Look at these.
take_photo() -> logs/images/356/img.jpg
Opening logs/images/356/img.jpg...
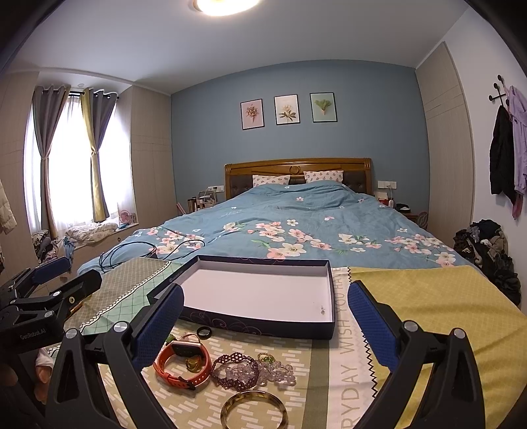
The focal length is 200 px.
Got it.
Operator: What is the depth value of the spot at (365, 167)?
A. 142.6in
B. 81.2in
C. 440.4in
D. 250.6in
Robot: B. 81.2in
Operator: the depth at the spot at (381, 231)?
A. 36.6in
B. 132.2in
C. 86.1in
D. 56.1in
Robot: A. 36.6in
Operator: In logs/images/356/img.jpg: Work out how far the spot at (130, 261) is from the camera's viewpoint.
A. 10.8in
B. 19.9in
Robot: B. 19.9in
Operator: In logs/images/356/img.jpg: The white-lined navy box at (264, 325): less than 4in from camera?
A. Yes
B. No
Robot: B. No
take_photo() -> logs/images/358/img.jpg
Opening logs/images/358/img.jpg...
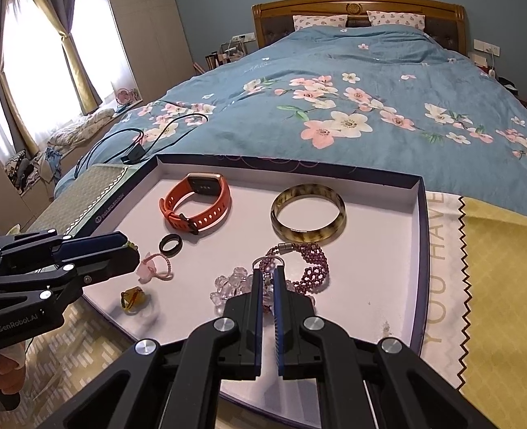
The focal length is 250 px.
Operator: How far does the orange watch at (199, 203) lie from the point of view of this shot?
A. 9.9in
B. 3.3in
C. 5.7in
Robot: A. 9.9in
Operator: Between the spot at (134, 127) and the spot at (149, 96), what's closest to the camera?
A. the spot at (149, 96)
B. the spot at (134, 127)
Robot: B. the spot at (134, 127)
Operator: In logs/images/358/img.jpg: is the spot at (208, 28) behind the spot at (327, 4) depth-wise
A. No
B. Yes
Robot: B. Yes
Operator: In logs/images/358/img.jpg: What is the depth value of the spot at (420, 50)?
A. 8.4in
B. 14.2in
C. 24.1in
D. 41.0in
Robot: D. 41.0in
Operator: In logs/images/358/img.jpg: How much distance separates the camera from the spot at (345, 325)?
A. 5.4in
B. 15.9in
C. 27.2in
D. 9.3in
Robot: A. 5.4in
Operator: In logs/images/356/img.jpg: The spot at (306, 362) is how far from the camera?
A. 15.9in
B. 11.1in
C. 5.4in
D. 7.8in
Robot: D. 7.8in
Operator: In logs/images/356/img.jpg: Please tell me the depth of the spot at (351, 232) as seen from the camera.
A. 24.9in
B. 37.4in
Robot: B. 37.4in
